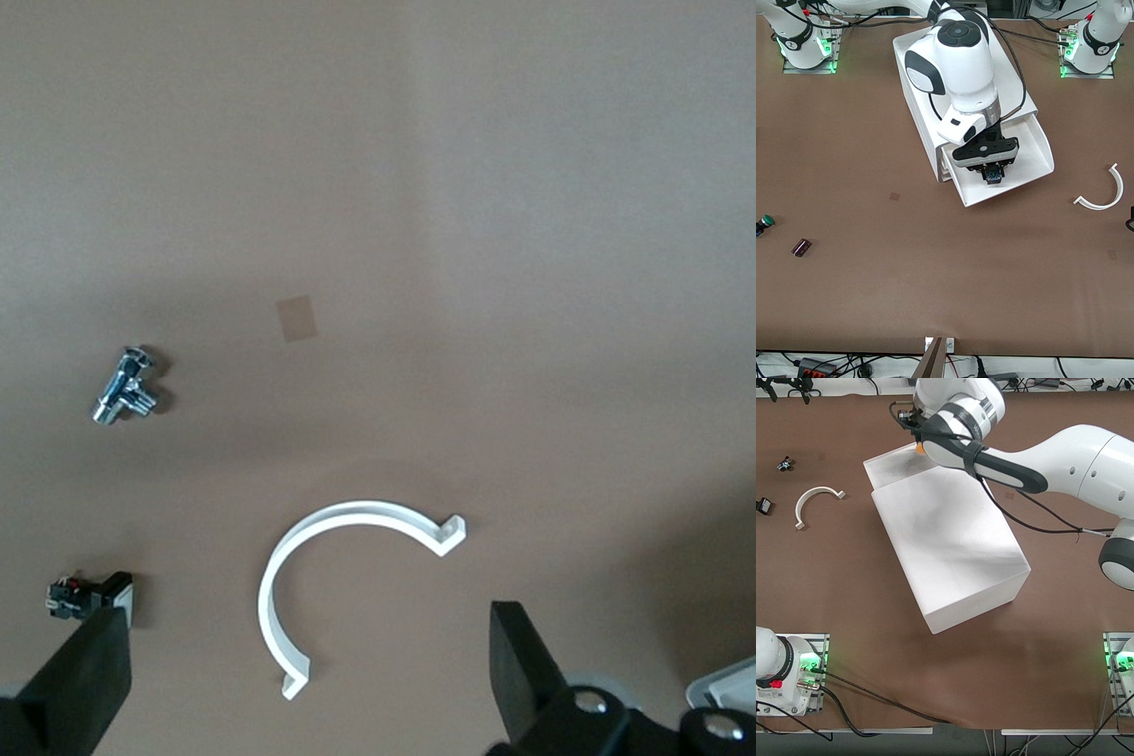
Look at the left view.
The along-axis distance from the fingertips to the metal fitting @ column 129, row 386 works out to 268mm.
Going by the hand-eye camera, the hand must shift toward the metal fitting @ column 129, row 386 up.
The lateral shift required before the jaws line up with the metal fitting @ column 129, row 386 is 146mm to the left.
